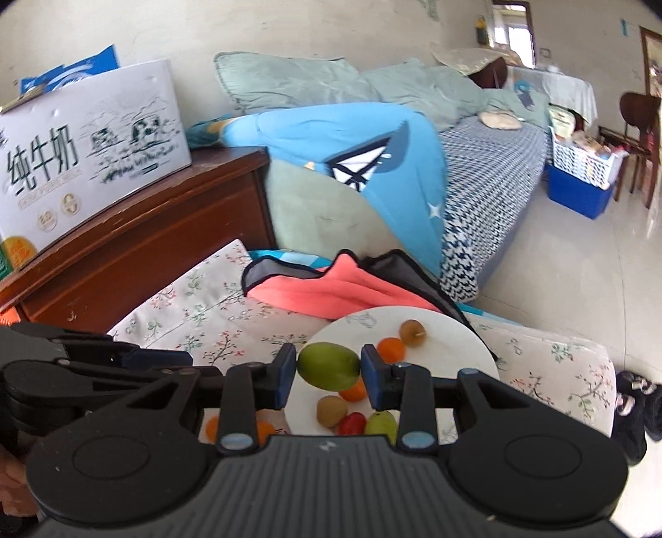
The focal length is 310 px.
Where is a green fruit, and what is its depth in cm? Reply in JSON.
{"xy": [325, 365], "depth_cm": 13.7}
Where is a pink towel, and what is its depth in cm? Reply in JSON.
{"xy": [346, 290], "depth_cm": 37.6}
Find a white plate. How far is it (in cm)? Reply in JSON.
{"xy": [451, 348], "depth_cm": 29.3}
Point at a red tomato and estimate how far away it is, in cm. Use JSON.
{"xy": [352, 424], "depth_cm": 23.4}
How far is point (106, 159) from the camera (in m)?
0.333
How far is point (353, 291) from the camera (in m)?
0.373
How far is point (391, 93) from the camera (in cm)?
97.7
